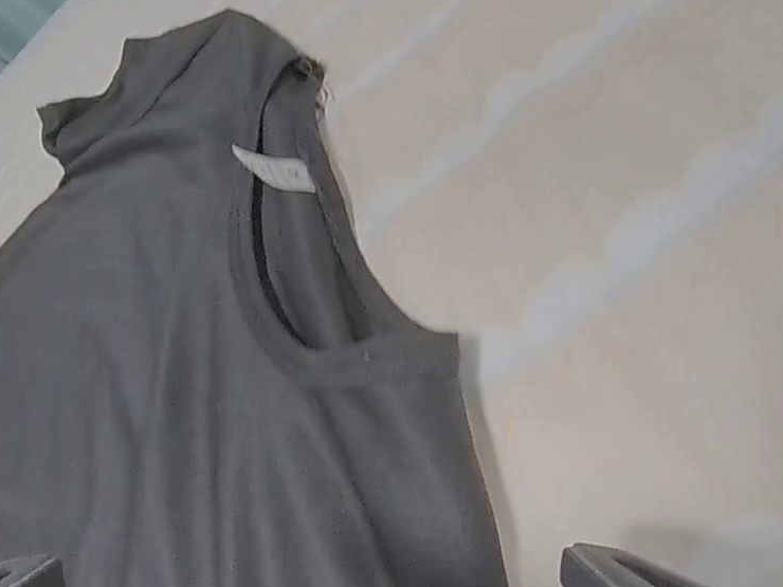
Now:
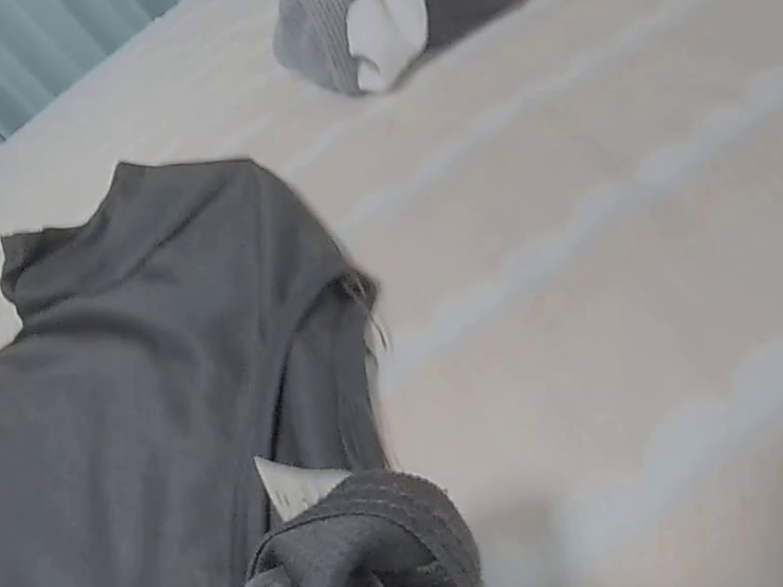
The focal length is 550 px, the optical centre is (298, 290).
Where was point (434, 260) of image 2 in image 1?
[361, 44]
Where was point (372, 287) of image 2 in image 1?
[320, 67]
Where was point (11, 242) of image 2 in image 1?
[46, 112]
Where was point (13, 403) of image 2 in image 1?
[66, 225]
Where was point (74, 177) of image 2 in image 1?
[87, 67]
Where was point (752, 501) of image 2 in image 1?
[547, 124]
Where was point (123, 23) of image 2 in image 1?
out of view
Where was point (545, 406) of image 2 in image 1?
[425, 105]
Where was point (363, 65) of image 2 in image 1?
out of view
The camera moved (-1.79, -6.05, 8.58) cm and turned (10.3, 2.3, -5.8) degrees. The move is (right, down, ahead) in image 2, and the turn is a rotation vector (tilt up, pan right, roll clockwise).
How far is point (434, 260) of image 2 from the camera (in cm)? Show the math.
Match in image 1: (361, 44)
Lens distortion: too large to triangulate
Depth by eye ~ 19.3 cm
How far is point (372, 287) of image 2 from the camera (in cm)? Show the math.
Match in image 1: (320, 67)
Lens distortion: too large to triangulate
Depth by eye ~ 19.8 cm
